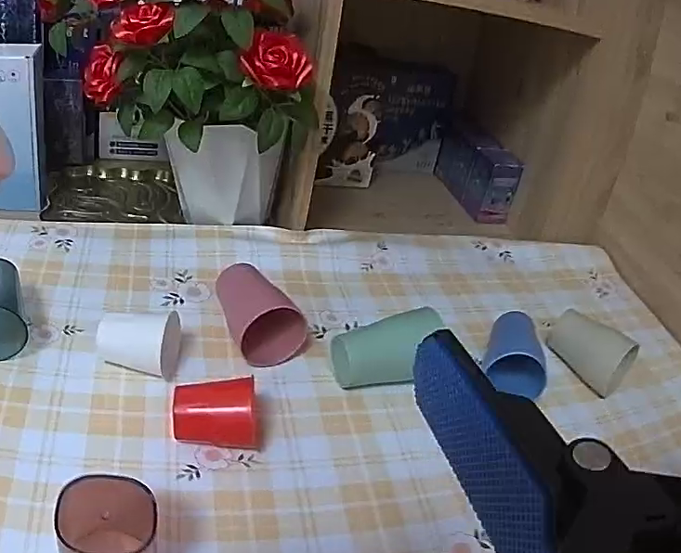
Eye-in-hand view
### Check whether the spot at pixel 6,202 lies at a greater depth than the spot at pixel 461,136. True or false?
False

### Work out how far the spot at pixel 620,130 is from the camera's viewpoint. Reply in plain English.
It's 32.0 in away.

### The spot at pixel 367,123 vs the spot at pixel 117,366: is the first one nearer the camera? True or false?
False

